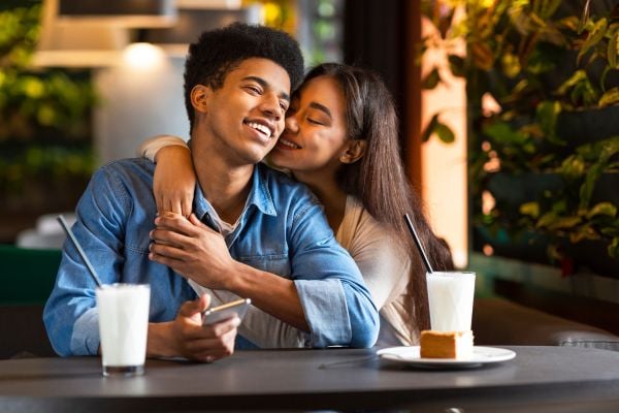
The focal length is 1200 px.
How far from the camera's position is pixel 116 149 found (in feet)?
19.2

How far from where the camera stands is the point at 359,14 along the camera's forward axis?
4.67m

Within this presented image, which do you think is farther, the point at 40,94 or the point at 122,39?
the point at 40,94

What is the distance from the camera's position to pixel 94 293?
6.72 feet

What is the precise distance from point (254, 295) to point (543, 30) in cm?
105

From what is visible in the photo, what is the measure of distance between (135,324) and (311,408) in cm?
31

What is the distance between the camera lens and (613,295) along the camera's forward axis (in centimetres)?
259

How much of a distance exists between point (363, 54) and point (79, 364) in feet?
9.51

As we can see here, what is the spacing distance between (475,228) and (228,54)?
4.73 ft

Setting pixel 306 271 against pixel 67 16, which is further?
pixel 67 16

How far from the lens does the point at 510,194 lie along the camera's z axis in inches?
124

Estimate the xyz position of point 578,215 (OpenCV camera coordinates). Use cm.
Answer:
(59, 2, 265)

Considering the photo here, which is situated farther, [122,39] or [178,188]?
[122,39]

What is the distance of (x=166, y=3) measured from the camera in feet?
14.8

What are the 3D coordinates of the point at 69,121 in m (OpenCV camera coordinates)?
(-1.71, -0.61, 8.56)

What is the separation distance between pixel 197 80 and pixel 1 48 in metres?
6.55

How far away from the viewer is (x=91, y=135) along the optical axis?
28.7ft

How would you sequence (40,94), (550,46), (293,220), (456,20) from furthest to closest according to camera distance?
1. (40,94)
2. (456,20)
3. (550,46)
4. (293,220)

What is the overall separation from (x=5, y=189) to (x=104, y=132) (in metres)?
2.48

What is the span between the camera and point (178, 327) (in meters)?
1.77

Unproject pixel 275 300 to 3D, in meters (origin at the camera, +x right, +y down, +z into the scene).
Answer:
(-0.06, 0.16, 2.01)

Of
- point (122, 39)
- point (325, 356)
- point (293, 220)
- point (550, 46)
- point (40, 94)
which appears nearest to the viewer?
point (325, 356)

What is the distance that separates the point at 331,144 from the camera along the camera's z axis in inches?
95.5
